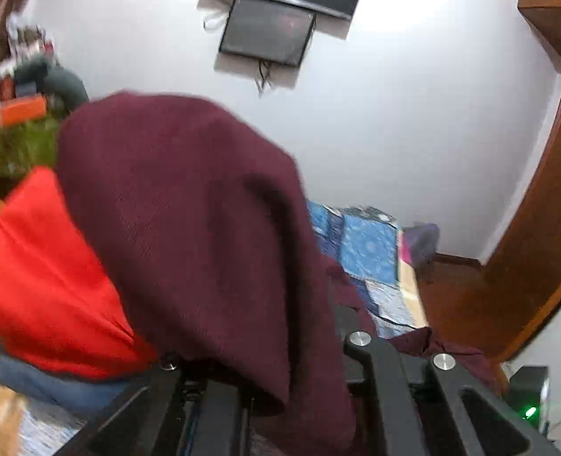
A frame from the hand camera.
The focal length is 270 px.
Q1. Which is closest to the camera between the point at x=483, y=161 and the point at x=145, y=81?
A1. Looks like the point at x=145, y=81.

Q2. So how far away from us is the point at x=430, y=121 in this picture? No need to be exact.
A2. That's 1.3 metres.

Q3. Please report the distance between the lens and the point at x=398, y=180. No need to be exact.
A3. I'd estimate 1.5 metres.

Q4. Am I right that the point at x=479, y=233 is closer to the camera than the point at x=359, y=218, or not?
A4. No

